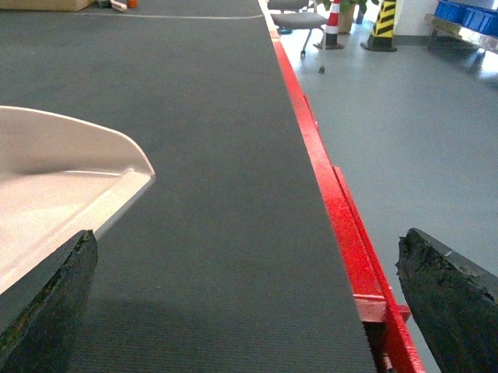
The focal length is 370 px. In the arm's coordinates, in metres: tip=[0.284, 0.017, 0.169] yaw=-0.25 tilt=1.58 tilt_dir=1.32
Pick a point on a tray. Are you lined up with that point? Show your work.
Tray: at (21, 171)
Where the gripper would land if it went straight down: below the picture
Error right in the picture ~ -0.169 m
Error up in the picture ~ 0.180 m
Picture right, in the arm's axes = (cos(yaw), sin(yaw)) = (cos(-0.25), sin(-0.25)) = (0.969, -0.247)
Picture up, in the arm's axes = (-sin(yaw), cos(yaw)) = (0.247, 0.969)
Move = error right * picture right + error up * picture up = -0.169 * (0.969, -0.247) + 0.180 * (0.247, 0.969) = (-0.119, 0.216) m
Target = tip + move = (0.284, 0.017) + (-0.119, 0.216) = (0.165, 0.233) m
Length of the move = sqrt((-0.119)**2 + 0.216**2) = 0.247 m
Lined up (within 0.02 m)? 0.247 >= 0.02, so no
